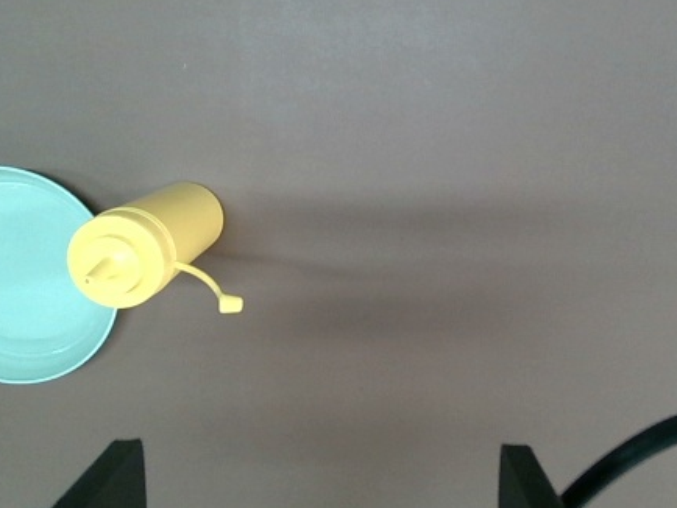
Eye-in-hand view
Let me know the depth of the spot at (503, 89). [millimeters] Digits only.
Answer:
505
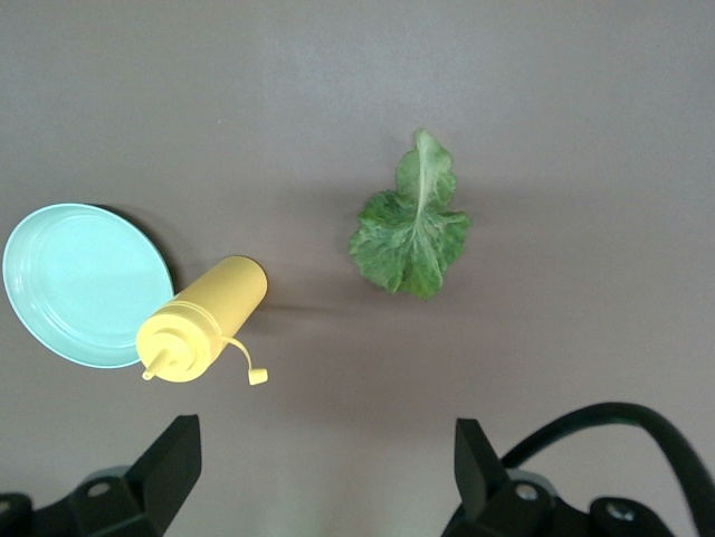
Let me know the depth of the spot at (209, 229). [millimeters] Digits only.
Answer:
480
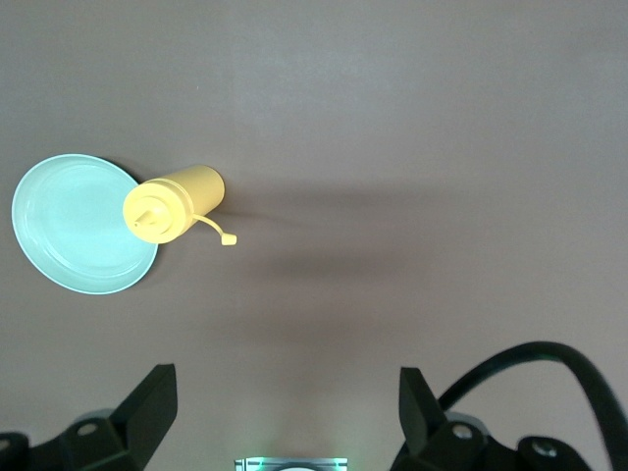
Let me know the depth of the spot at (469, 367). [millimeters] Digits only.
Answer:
606
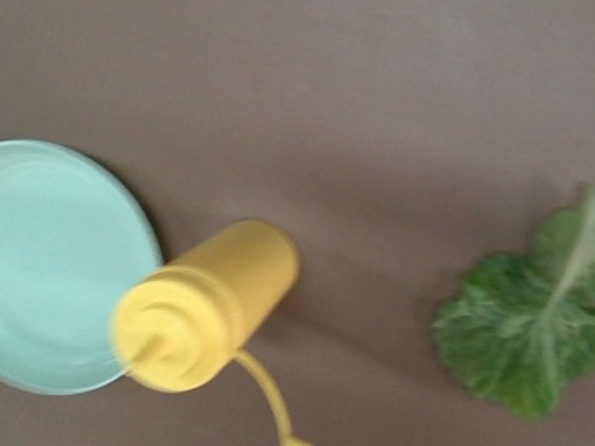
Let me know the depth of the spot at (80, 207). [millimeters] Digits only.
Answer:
500
